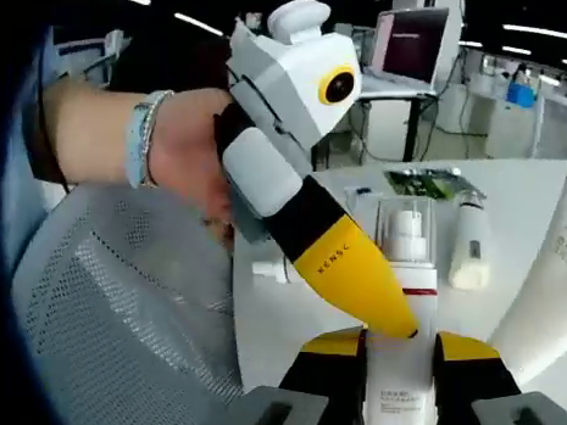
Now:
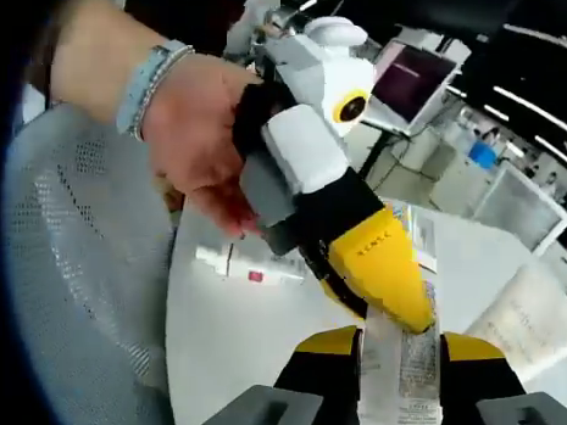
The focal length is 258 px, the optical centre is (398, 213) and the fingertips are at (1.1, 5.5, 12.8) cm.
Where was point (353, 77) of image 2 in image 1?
[328, 55]
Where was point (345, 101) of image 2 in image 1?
[328, 81]
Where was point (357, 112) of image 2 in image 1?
[347, 89]
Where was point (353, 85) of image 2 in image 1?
[332, 63]
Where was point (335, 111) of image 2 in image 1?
[320, 93]
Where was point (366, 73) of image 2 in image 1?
[344, 47]
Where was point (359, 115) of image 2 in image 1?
[350, 92]
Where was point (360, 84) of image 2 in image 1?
[340, 60]
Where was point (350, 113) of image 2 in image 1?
[339, 93]
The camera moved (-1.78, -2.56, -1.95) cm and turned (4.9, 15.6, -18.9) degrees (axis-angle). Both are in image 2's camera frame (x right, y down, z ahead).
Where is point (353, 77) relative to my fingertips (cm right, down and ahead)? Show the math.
Match in image 1: (328, 55)
Lens distortion: too large to triangulate
Depth by eye ≈ 13.7 cm
Right of the camera ≈ -2.7 cm
Down from the camera ≈ -8.1 cm
From the fingertips = (right, down, depth) − fingertips = (-2.7, -8.1, 13.7) − (1.1, 5.5, 12.8) = (-3.8, -13.6, 0.9) cm
Between the fingers? no
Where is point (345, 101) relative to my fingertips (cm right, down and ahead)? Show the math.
Match in image 1: (328, 81)
Lens distortion: too large to triangulate
Depth by eye ≈ 14.7 cm
Right of the camera ≈ -3.3 cm
Down from the camera ≈ -6.9 cm
From the fingertips = (right, down, depth) − fingertips = (-3.3, -6.9, 14.7) − (1.1, 5.5, 12.8) = (-4.4, -12.4, 1.9) cm
Between the fingers? no
